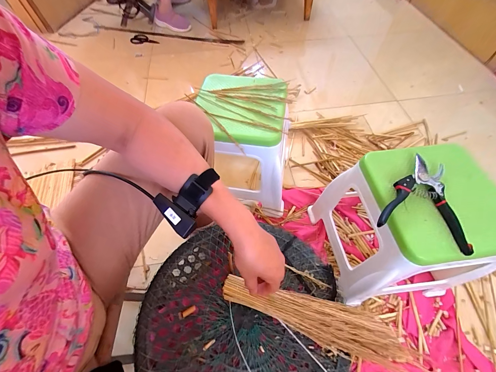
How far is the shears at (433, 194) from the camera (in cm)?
42.5
